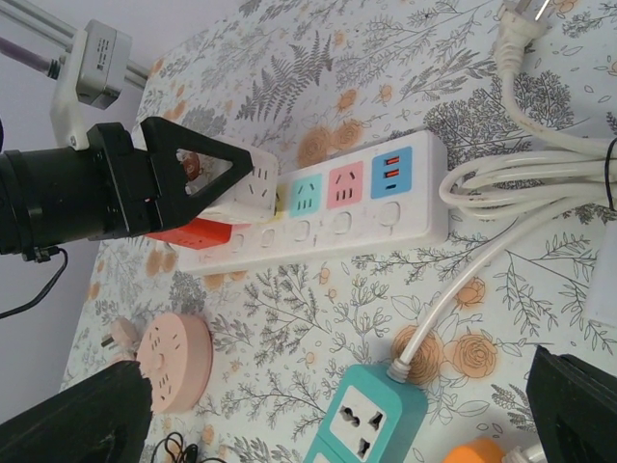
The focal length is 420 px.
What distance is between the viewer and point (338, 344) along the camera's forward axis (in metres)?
0.320

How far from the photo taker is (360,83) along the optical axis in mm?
385

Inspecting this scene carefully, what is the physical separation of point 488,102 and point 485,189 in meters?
0.072

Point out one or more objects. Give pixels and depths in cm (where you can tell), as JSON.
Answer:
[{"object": "table", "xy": [290, 371], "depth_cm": 34.6}, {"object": "coiled white cable", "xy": [598, 164]}]

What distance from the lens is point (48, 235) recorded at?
245 millimetres

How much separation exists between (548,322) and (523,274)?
3.1cm

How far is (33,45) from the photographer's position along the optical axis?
2.328ft

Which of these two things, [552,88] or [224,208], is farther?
[224,208]

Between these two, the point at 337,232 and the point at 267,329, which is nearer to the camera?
the point at 337,232

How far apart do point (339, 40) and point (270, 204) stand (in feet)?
0.659

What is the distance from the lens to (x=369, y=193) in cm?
30.0

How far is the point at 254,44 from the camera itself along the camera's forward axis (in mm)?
544

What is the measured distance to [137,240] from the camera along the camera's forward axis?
0.621 meters

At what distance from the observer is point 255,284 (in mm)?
409

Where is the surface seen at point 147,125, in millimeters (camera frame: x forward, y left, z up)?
(257, 97, 64)

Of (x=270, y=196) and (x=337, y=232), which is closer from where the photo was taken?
(x=337, y=232)

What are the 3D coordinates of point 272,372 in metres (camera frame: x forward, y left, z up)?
(0.361, 0.031, -0.123)

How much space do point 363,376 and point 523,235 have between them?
0.130 metres
